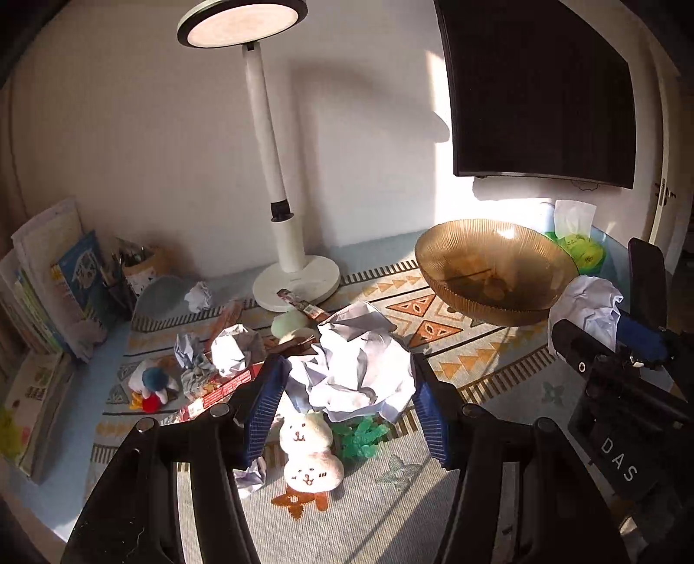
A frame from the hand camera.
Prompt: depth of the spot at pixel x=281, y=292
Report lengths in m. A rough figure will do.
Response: 0.40 meters

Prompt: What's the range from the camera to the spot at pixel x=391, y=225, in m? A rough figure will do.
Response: 0.56 meters

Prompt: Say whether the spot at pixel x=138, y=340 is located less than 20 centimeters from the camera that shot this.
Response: no

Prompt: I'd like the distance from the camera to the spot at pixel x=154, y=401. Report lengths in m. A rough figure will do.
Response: 0.27 meters

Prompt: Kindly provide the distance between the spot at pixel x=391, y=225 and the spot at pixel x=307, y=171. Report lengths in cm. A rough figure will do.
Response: 21 centimeters

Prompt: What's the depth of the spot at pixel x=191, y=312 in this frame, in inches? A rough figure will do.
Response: 18 inches

